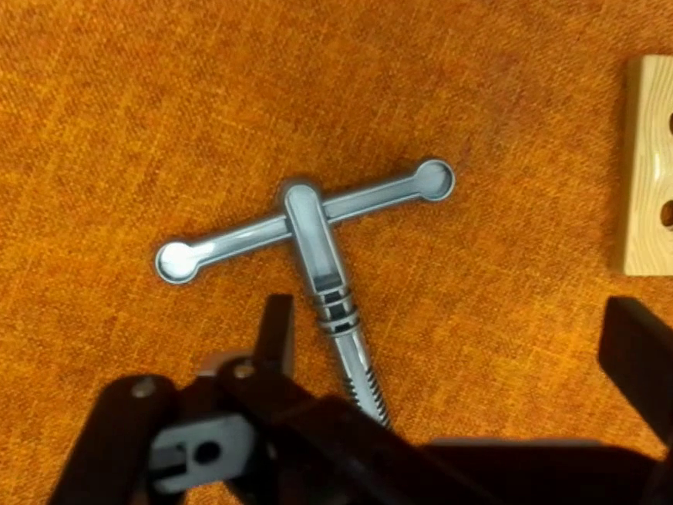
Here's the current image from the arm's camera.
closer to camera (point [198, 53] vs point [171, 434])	Point [171, 434].
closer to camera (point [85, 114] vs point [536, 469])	Point [536, 469].
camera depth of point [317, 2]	21.5cm.
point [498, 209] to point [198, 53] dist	13.3cm.
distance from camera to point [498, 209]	23.3cm.
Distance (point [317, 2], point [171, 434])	17.1cm.
